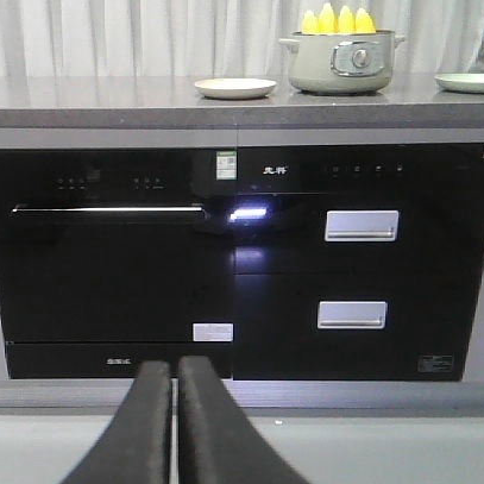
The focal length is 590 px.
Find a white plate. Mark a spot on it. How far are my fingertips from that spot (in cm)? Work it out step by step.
Where the fingertips would meet: pixel (172, 399), depth ≈ 12.0 cm
White plate: pixel (250, 90), depth ≈ 131.8 cm
Forward = object depth - fingertip depth = 131.8 - 12.0 = 119.8 cm
Right of the fingertips ≈ 17.7 cm
Down from the fingertips ≈ -39.1 cm
Straight-line distance = √(forward² + right² + down²) = √(119.8² + 17.7² + (-39.1)²) = 127.3 cm
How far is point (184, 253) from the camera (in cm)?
139.8
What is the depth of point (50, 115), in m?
1.28
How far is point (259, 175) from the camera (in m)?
1.32
